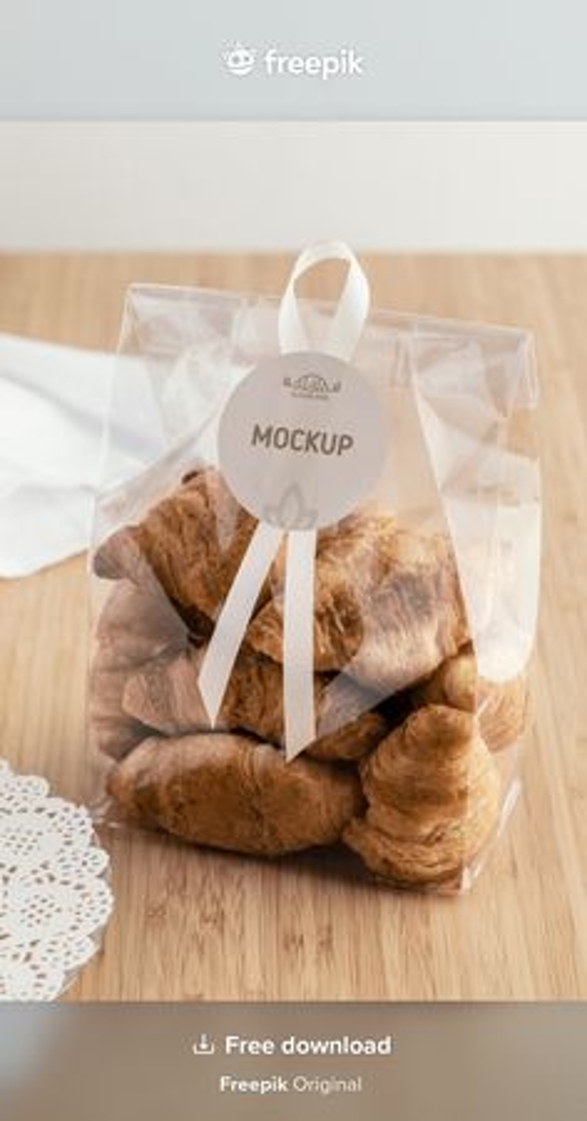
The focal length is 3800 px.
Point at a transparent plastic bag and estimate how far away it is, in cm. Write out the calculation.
Location: (314, 577)
Opposite edges: (304, 254), (349, 866)
Size in the image = sqrt((349 - 304)^2 + (866 - 254)^2) = 614 px
Physical size ≈ 26.5 cm
Depth = focal length * physical size / size in the image = 3800 * 26.5 / 614 = 164.0 cm
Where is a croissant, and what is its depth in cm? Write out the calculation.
Location: (252, 704)
Opposite edges: (125, 687), (386, 724)
Size in the image = sqrt((386 - 125)^2 + (724 - 687)^2) = 264 px
Physical size ≈ 11.4 cm
Depth = focal length * physical size / size in the image = 3800 * 11.4 / 264 = 164.1 cm
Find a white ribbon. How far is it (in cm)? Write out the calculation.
Location: (294, 540)
Opposite edges: (289, 759), (334, 242)
Size in the image = sqrt((334 - 289)^2 + (759 - 242)^2) = 519 px
Physical size ≈ 22.3 cm
Depth = focal length * physical size / size in the image = 3800 * 22.3 / 519 = 163.3 cm
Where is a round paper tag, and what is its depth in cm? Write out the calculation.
Location: (302, 441)
Opposite edges: (282, 528), (322, 354)
Size in the image = sqrt((322 - 282)^2 + (528 - 354)^2) = 179 px
Physical size ≈ 7.7 cm
Depth = focal length * physical size / size in the image = 3800 * 7.7 / 179 = 163.5 cm
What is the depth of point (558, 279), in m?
1.90
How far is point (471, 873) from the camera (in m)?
1.67
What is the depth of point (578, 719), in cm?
176.9
